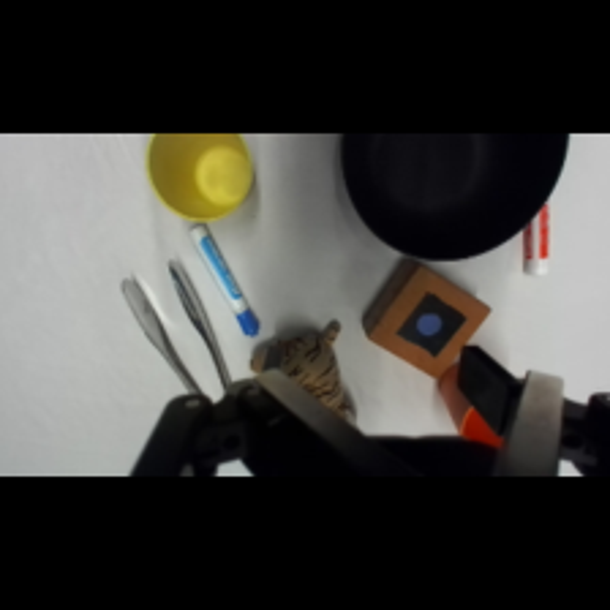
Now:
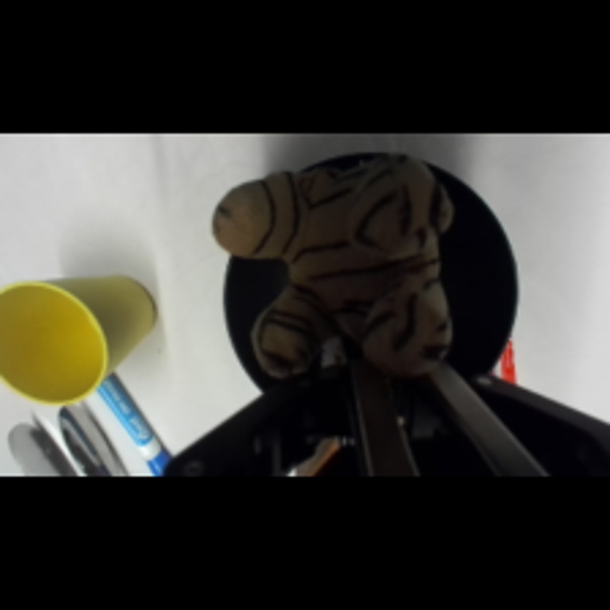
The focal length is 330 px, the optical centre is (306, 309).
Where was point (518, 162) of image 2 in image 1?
out of view
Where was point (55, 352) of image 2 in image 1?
[182, 195]
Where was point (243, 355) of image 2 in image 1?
[350, 189]
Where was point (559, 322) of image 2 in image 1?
[580, 194]
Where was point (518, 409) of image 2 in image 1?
on the gripper
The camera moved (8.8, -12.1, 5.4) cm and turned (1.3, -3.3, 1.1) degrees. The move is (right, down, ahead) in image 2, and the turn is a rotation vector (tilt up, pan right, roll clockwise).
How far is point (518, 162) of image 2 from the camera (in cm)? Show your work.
Same point in image 1: out of view, so can't triangulate
Depth by eye ≈ 22.8 cm
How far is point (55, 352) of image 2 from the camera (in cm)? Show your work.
Same point in image 1: (182, 195)
Lens distortion: small
Without the rotation = (182, 195) rotated by (-1.3, 3.3, -1.1) degrees = (202, 208)
Shift in x = 202 − 55 = 147 px
Pixels from centre = 202 − 306 = -104 px
Depth = (focal length × move right − pixels from centre × move ahead) ÷ shift = (330 × 8.8 − (-104) × 5.4) ÷ 147 = (2904 − (-561.6)) ÷ 147 = 3465.6 ÷ 147 = 23.6 cm
